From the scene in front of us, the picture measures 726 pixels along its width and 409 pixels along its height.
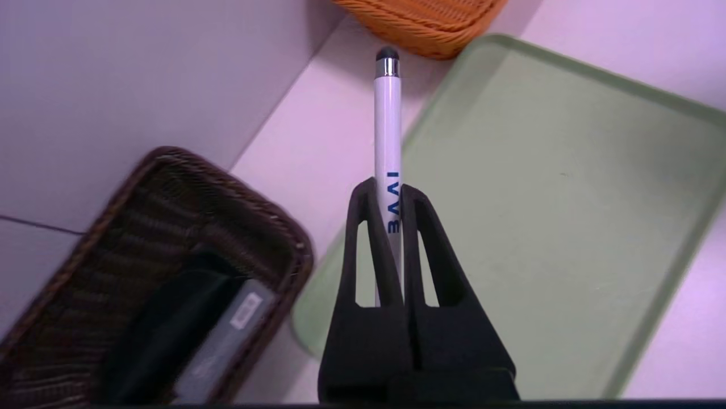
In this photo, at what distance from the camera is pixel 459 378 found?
0.049 metres

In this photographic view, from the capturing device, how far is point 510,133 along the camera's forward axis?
37.0cm

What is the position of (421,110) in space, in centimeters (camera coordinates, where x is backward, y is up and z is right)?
(-40.3, 10.3, 6.4)

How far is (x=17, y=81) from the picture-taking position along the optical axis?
0.240m

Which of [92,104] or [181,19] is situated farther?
[181,19]

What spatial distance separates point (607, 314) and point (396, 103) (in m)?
0.312

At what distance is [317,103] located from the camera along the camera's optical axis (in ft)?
1.450

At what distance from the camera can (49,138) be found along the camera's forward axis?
268 millimetres

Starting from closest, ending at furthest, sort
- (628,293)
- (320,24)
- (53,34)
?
(53,34)
(628,293)
(320,24)

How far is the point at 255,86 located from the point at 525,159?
0.297 meters

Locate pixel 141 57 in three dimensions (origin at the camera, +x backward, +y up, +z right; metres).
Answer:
(-0.295, 0.119, -0.180)

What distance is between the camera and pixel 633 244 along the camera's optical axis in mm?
315

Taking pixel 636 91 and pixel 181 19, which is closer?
pixel 181 19

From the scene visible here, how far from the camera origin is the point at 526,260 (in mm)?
332

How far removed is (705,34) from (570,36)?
0.116 metres

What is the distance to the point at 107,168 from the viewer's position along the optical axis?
316 millimetres

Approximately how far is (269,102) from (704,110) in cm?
43.7

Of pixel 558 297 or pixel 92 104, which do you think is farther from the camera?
pixel 558 297

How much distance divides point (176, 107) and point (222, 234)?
139mm

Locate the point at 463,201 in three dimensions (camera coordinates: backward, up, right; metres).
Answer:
(-0.361, 0.003, 0.099)

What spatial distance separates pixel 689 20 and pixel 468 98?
8.71 inches

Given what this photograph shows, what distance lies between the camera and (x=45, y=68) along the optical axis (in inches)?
9.75

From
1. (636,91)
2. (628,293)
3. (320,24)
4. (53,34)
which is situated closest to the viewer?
(53,34)
